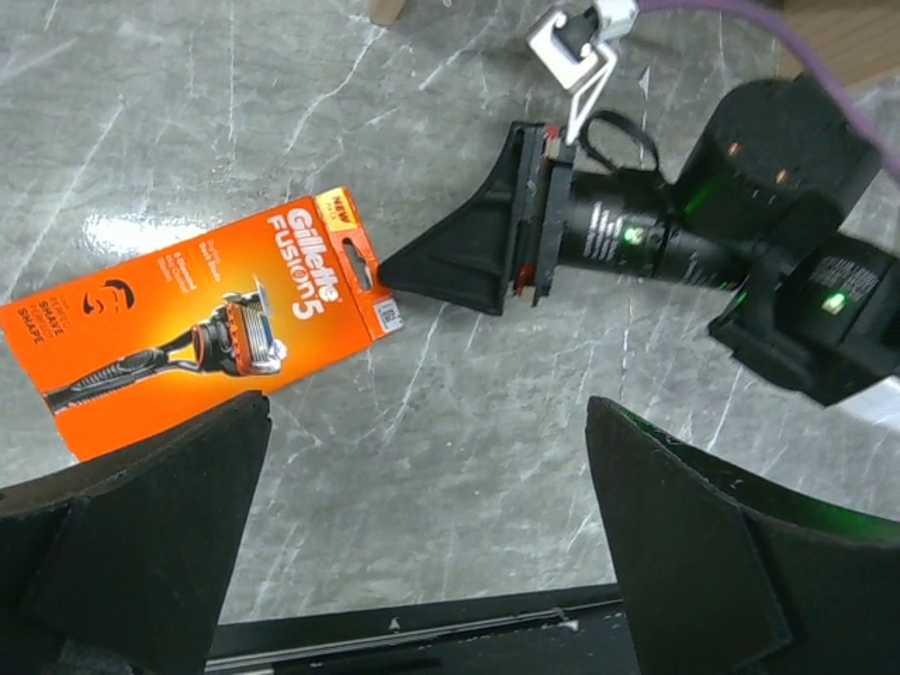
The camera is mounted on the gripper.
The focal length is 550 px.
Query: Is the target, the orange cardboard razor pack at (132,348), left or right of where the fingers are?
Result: Left
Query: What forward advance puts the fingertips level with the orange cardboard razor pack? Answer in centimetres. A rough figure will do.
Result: Roughly 11 cm
